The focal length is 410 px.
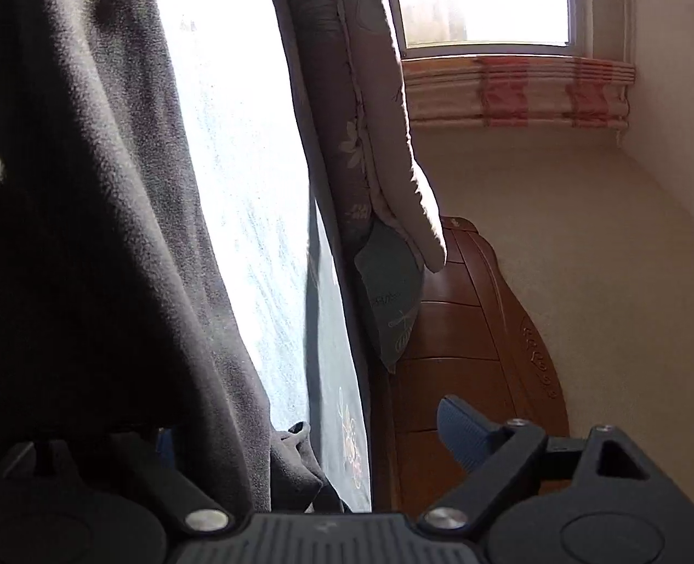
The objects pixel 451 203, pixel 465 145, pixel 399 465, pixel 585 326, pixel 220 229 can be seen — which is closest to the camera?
pixel 220 229

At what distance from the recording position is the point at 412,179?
105.9cm

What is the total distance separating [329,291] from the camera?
27.09 inches

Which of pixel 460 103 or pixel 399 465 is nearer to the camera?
pixel 399 465

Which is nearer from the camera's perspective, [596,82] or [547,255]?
[547,255]

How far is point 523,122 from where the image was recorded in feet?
7.792

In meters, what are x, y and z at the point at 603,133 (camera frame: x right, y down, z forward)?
(1.880, -1.107, 2.429)

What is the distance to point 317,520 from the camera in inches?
2.29

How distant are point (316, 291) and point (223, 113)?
0.321 meters

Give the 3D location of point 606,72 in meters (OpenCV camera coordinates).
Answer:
(1.741, -1.418, 2.076)

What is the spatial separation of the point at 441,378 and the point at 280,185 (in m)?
0.948

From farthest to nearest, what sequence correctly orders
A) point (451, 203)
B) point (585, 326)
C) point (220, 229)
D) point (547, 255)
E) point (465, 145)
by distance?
1. point (465, 145)
2. point (451, 203)
3. point (547, 255)
4. point (585, 326)
5. point (220, 229)

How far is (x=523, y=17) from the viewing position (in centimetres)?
208.8

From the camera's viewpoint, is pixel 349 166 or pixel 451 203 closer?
pixel 349 166

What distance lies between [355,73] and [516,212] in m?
1.461

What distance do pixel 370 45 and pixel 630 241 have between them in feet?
5.853

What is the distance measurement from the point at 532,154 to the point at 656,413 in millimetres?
1824

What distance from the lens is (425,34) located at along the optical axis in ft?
7.228

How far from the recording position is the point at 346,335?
85.1cm

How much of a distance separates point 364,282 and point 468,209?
1252 mm

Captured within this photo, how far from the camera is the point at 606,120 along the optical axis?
7.650 feet

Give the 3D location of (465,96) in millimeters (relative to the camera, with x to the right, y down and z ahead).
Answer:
(730, -1141, 2265)

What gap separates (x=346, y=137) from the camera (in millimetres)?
930
